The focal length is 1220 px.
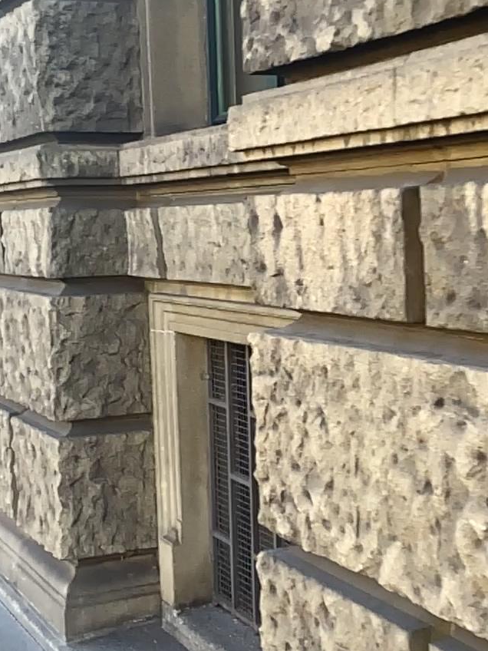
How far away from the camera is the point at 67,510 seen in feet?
14.8

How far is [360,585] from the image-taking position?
7.82 feet

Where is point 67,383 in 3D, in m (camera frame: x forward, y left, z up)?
(4.44, 0.64, -0.21)

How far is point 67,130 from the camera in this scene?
427cm

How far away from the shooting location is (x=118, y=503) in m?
4.51

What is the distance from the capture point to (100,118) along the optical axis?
4.32 meters

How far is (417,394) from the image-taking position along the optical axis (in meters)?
2.13

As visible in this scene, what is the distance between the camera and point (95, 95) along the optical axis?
430cm

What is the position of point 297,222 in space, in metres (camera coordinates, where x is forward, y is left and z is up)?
(2.54, -0.11, 0.21)

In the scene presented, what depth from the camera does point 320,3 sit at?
7.85ft

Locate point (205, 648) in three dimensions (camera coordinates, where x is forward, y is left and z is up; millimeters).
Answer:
(4067, 130, -1075)

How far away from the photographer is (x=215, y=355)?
13.9 feet

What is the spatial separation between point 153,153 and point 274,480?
1.72 m
